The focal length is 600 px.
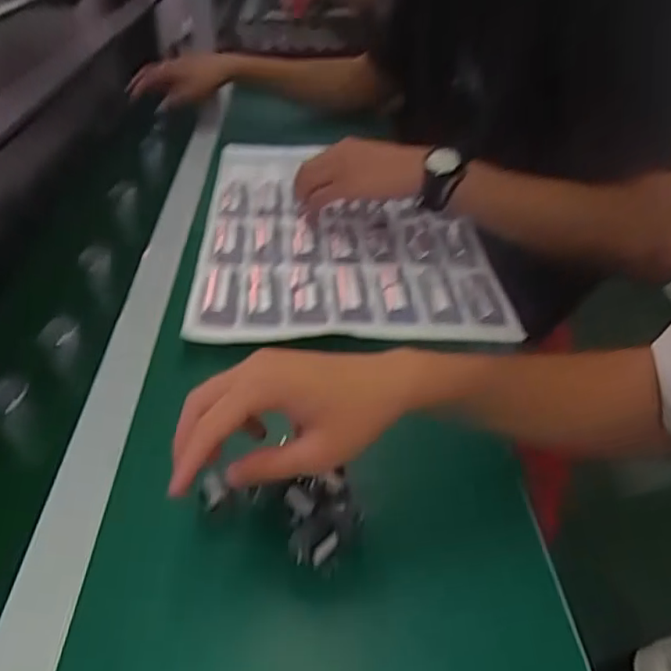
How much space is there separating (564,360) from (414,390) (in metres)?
0.126

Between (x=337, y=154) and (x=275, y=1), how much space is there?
1.571m

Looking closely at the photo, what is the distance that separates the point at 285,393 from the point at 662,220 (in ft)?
1.488

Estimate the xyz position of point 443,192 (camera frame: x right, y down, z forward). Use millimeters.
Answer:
(113, -150, 626)

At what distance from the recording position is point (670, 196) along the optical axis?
57.0cm

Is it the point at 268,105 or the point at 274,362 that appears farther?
the point at 268,105

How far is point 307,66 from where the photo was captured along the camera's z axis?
1018 mm

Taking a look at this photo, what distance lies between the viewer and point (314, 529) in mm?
381

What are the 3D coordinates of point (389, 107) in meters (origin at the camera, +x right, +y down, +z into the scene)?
(0.100, -0.424, 1.106)

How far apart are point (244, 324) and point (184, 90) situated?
2.122 ft

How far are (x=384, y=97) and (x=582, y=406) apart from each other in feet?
2.711

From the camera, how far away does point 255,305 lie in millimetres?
564

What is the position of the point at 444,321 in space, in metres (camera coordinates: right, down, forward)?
(0.103, -0.013, 0.562)

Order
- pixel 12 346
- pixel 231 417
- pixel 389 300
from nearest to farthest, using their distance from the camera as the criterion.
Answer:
pixel 231 417 → pixel 12 346 → pixel 389 300

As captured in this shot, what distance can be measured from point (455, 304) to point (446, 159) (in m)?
0.158

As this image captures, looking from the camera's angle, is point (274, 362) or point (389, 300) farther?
point (389, 300)

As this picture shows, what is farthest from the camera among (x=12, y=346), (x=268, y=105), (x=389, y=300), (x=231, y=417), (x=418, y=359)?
(x=268, y=105)

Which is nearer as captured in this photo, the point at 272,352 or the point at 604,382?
the point at 272,352

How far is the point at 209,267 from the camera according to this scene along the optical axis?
24.29 inches

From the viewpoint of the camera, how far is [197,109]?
3.468 ft

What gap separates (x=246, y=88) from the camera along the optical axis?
1028 mm

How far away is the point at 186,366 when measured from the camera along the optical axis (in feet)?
1.672

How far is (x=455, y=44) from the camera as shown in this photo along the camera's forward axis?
963mm
